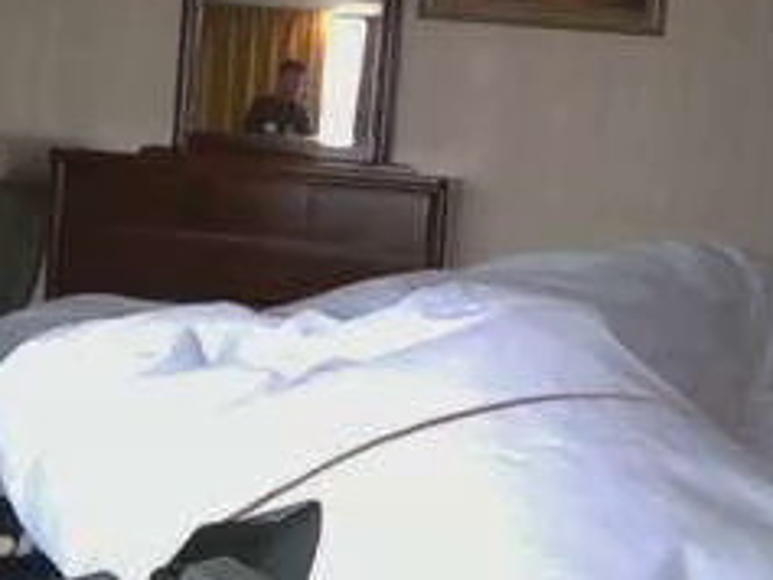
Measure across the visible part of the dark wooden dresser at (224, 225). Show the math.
Physical span ~ 109.7 cm
Edges: (52, 217), (446, 236)
Span in pixels = sqrt((446 - 52)**2 + (236 - 217)**2) = 394 px
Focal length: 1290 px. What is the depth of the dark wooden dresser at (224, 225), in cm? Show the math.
Distance from the camera = focal length * physical span / span in pixels = 1290 * 109.7 / 394 = 359.2 cm
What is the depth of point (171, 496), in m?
0.63
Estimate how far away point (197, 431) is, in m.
0.65
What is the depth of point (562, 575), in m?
0.57
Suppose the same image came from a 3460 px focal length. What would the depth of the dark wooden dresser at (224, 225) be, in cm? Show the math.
Distance from the camera = focal length * physical span / span in pixels = 3460 * 109.7 / 394 = 963.4 cm
